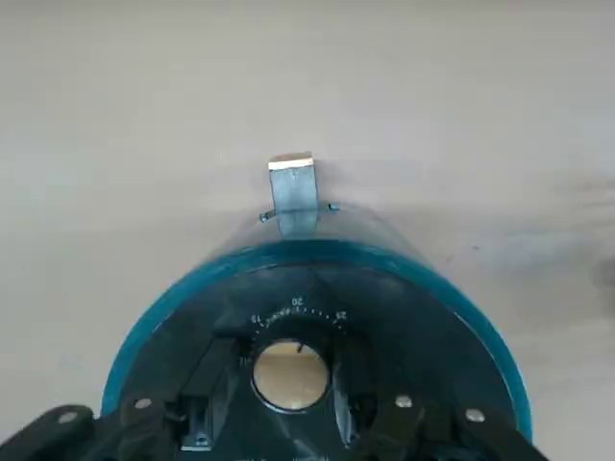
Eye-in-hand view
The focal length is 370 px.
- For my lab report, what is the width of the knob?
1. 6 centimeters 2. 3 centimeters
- 2
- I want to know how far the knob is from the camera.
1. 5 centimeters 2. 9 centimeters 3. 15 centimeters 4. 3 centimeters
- 3
